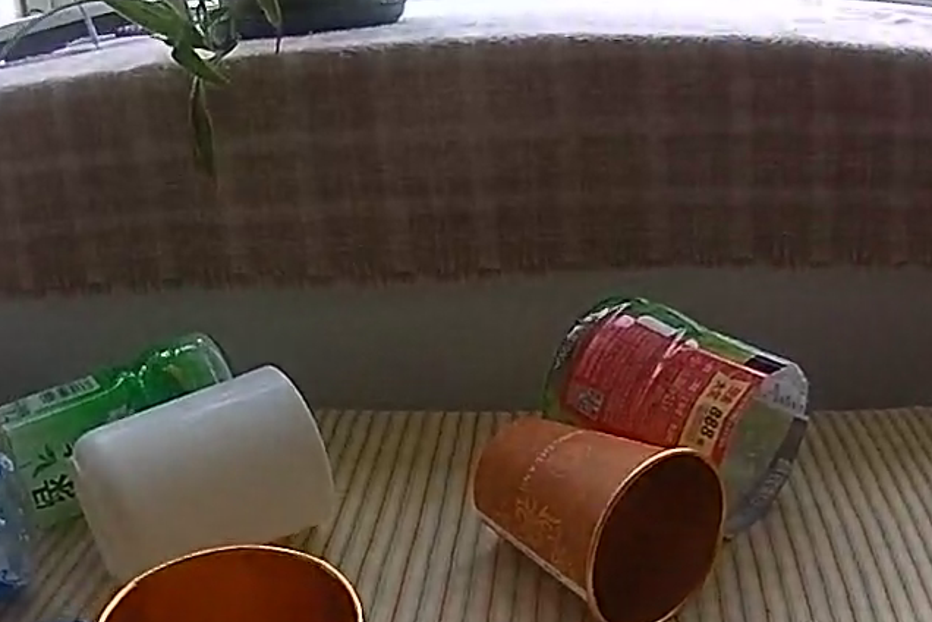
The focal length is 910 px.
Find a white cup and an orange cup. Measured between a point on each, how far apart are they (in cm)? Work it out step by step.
White cup: pixel (223, 462), depth ≈ 35.1 cm
Orange cup: pixel (663, 502), depth ≈ 34.4 cm
Difference in the image plane ≈ 17.4 cm
Depth difference = 35.1 - 34.4 = 0.7 cm
Distance = √(difference in the image plane² + depth difference²) = √(17.4² + 0.7²) = 17.4 cm
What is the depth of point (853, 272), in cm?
48.7
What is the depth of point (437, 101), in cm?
46.9
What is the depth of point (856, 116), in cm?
44.8
